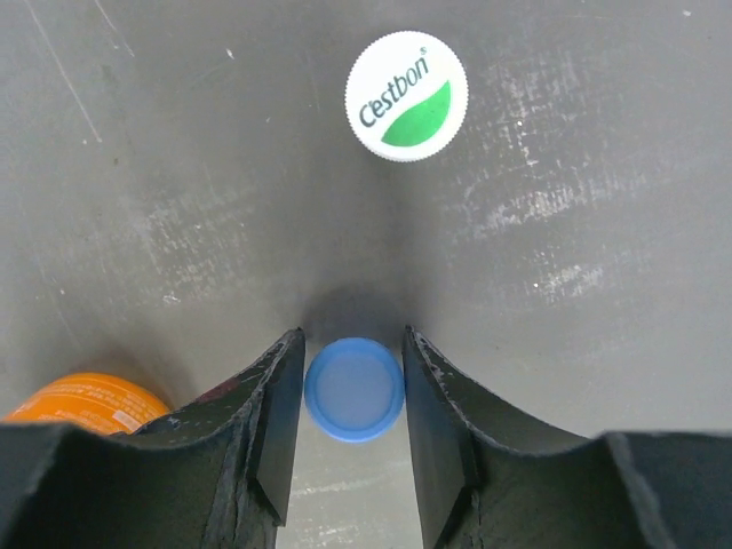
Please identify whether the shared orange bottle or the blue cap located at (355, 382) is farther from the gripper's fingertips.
The shared orange bottle.
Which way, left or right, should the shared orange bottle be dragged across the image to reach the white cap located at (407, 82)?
Right.
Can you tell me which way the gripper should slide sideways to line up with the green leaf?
Right.
